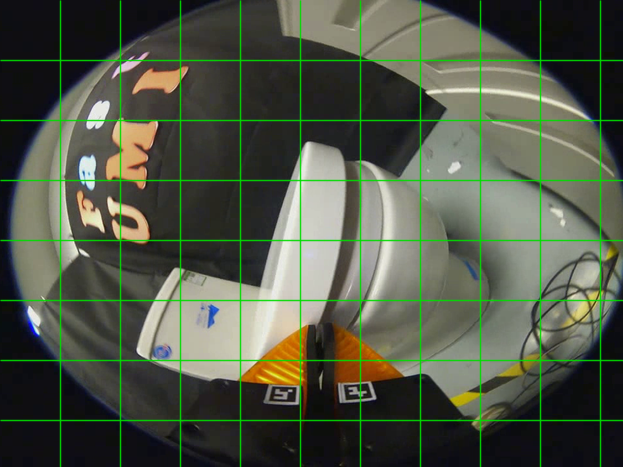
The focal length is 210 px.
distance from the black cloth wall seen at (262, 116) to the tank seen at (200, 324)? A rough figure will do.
I'd say 0.87 meters.
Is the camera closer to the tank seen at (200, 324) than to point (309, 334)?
no
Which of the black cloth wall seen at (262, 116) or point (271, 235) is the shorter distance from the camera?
The nearer one is the black cloth wall seen at (262, 116).
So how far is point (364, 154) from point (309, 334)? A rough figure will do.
Roughly 0.92 meters.
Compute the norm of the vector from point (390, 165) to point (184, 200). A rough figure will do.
About 1.03 meters apart.
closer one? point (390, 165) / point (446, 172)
Point (446, 172), it seems.
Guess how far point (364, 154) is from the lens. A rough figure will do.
Approximately 0.87 meters.
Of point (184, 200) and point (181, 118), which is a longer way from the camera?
Point (184, 200) is more distant.
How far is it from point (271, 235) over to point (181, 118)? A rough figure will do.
Somewhere around 0.85 meters.
